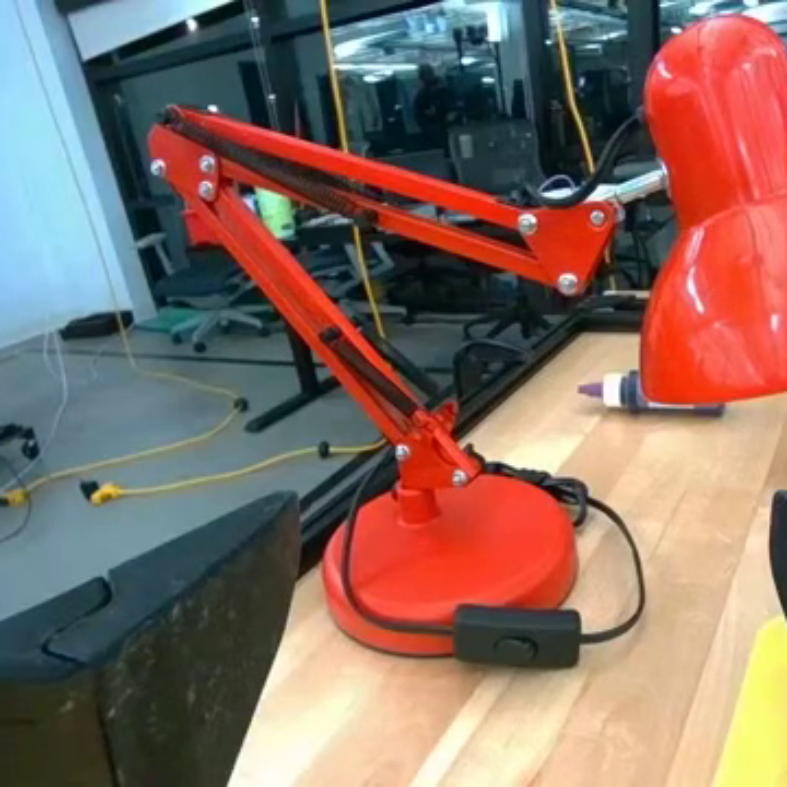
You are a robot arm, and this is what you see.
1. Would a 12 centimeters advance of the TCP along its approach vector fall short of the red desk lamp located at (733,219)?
yes
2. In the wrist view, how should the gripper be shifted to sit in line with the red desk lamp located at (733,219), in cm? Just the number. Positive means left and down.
[-8.3, -3.0]
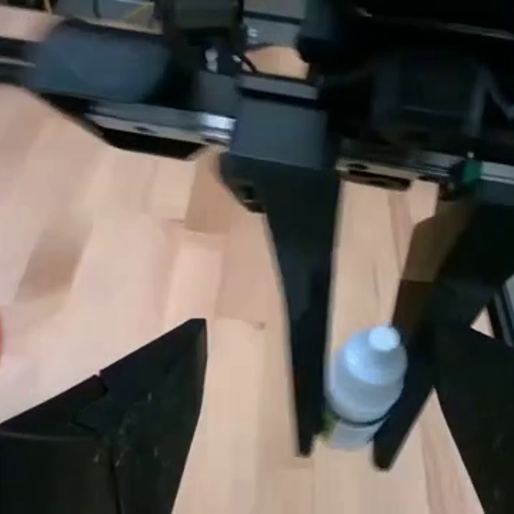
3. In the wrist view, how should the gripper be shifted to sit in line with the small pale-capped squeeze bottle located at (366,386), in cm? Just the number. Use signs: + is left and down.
[-0.7, 0.0]
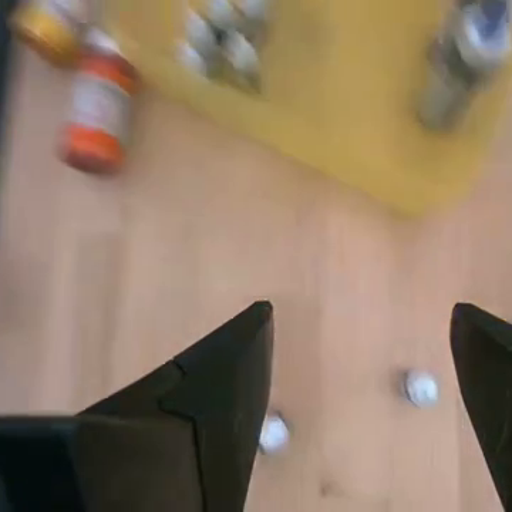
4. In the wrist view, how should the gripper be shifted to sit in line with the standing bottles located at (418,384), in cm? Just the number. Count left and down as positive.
[-4.8, 12.0]
